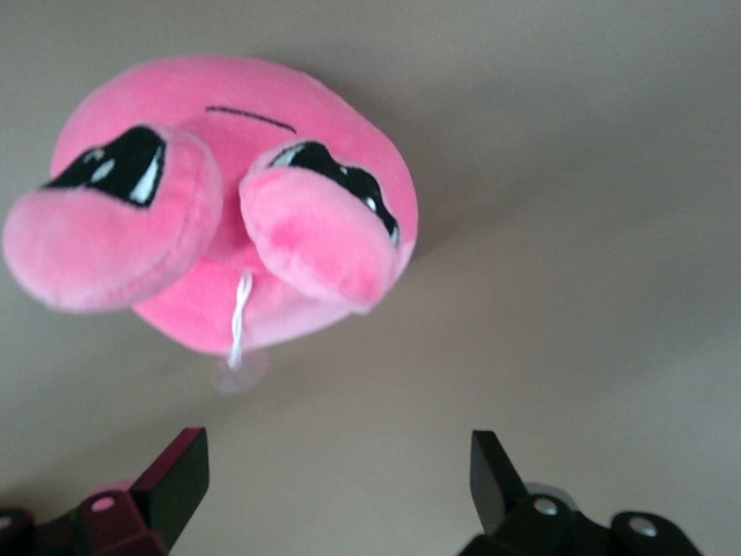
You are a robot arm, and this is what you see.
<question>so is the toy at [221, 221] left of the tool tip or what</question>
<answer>yes</answer>
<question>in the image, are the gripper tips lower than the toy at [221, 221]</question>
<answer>yes</answer>
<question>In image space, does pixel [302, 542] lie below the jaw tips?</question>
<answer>yes</answer>
